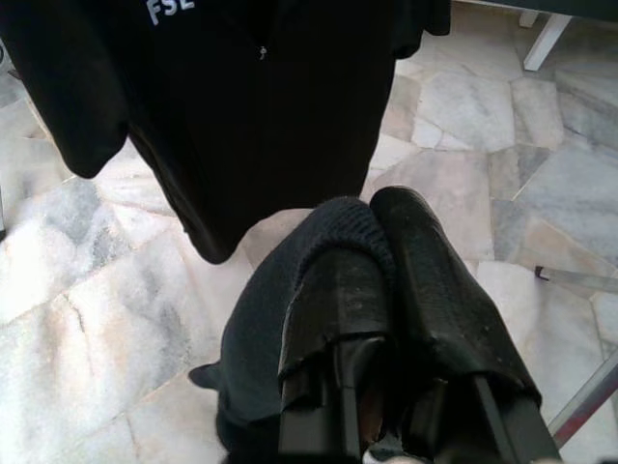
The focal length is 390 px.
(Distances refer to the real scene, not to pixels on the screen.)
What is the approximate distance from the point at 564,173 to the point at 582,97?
32.0 cm

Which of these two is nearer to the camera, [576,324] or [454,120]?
[576,324]

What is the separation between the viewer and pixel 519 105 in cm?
110.9

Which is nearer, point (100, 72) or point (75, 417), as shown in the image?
point (100, 72)

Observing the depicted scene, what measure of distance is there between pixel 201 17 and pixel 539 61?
3.790 feet

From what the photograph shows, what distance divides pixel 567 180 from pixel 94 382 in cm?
112.3

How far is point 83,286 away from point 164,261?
16.2 centimetres

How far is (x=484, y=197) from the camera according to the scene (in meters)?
0.94

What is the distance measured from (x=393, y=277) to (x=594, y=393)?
607mm

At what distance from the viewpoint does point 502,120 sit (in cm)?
107.7

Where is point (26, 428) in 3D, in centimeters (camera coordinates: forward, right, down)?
(65.8, -47.5, 33.5)

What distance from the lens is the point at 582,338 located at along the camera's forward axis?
0.77 meters

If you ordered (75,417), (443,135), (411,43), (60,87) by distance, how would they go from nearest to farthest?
(60,87) < (411,43) < (75,417) < (443,135)

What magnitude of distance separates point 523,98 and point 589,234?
0.45m

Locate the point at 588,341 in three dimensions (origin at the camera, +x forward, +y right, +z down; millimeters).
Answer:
(768, 542, 222)

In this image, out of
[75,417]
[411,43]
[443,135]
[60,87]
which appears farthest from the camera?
[443,135]

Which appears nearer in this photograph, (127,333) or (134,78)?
(134,78)

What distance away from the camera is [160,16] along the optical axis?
33.6 centimetres

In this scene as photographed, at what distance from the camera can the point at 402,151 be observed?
3.302ft

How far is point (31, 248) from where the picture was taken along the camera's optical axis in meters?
0.83

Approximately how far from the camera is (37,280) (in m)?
0.79

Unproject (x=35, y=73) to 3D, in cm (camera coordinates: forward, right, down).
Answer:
(32.1, -22.5, -12.5)

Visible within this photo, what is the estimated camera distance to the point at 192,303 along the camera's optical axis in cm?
77.4
